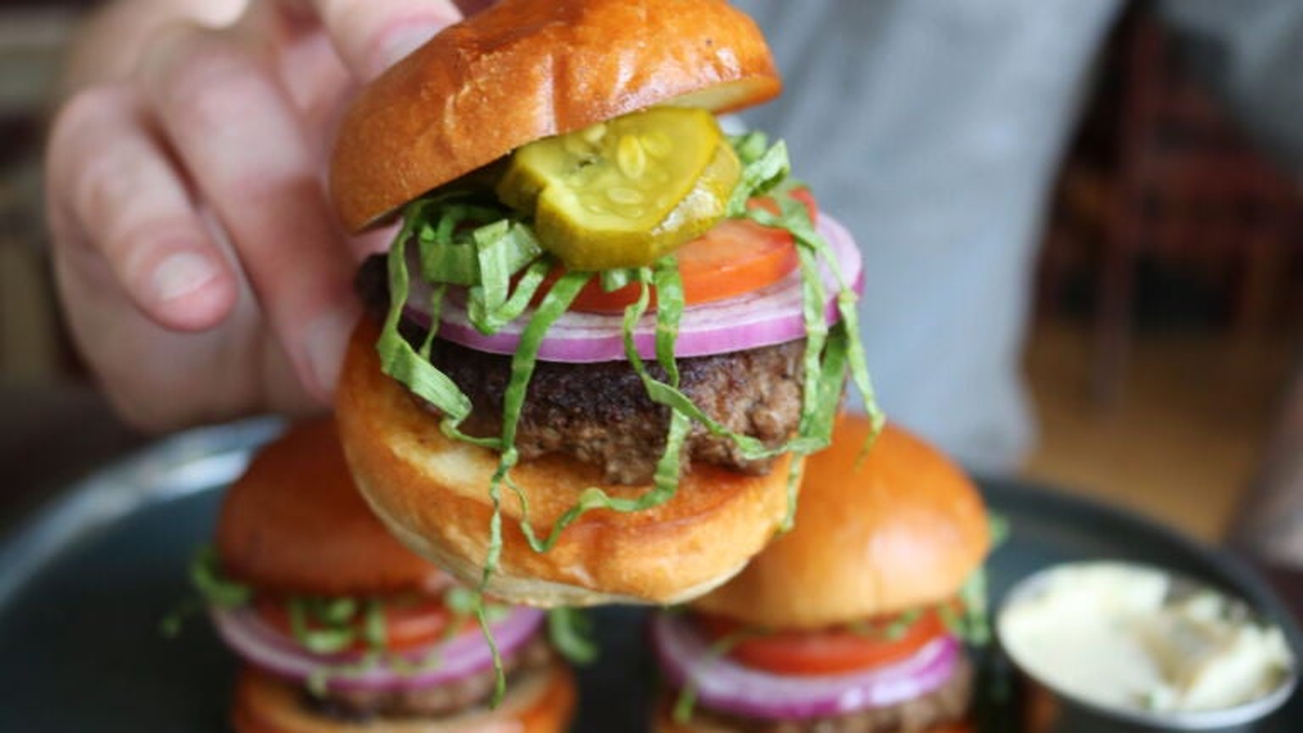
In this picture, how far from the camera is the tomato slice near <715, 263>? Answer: 35.3 cm.
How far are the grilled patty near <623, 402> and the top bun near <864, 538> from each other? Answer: 11.7 cm.
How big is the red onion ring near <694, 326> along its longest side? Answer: 7.3 cm.
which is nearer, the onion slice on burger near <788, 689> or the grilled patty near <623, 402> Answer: The grilled patty.
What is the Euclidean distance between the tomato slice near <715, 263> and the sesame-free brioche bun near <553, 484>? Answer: 4.5 cm.
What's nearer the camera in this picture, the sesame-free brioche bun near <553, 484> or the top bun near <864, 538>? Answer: The sesame-free brioche bun.
